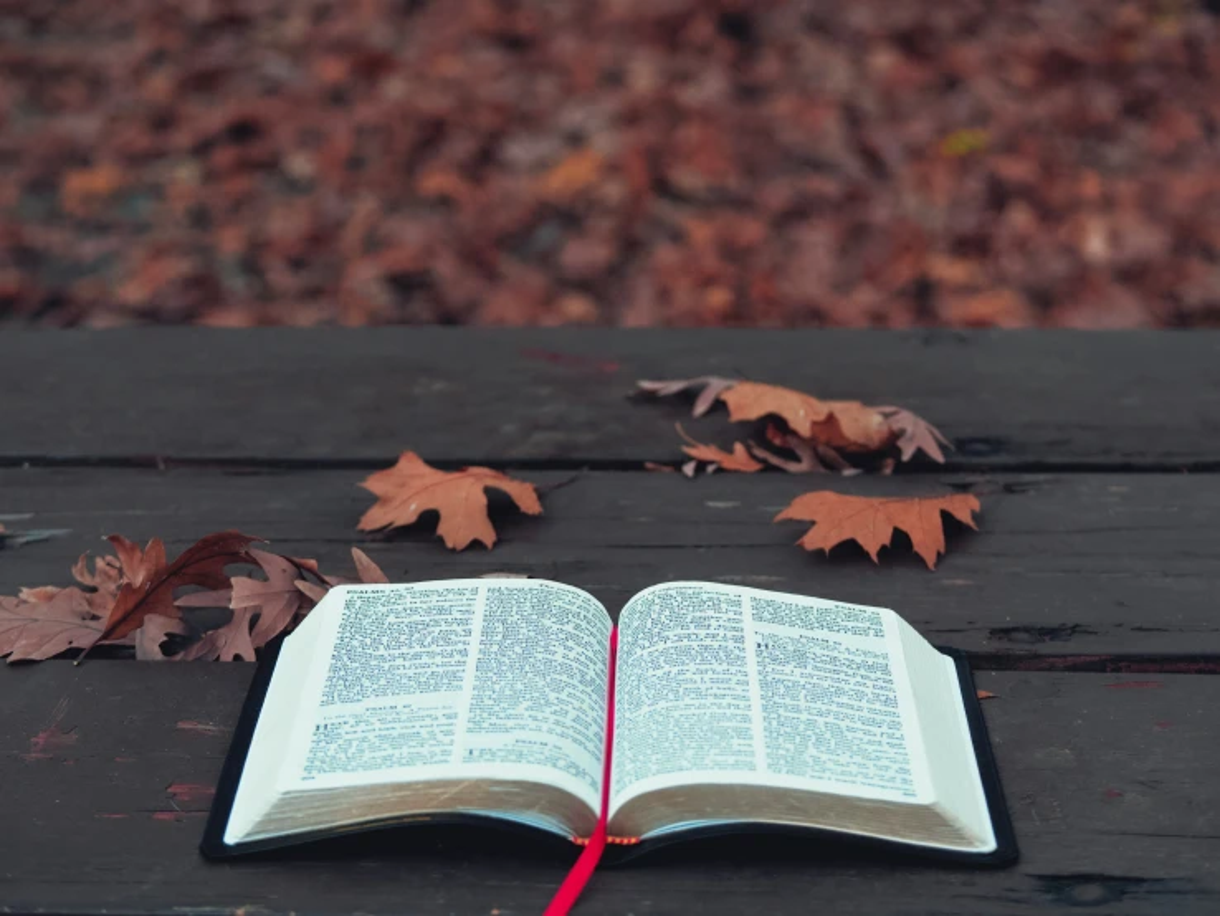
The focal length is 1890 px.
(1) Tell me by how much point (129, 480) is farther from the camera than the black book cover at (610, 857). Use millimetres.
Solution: 228
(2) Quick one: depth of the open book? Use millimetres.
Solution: 683
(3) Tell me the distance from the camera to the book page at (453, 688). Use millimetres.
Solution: 687
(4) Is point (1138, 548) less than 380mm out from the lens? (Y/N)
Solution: N
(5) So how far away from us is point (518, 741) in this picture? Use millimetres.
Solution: 661
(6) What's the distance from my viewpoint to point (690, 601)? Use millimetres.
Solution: 738
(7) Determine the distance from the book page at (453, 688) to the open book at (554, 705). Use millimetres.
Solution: 37
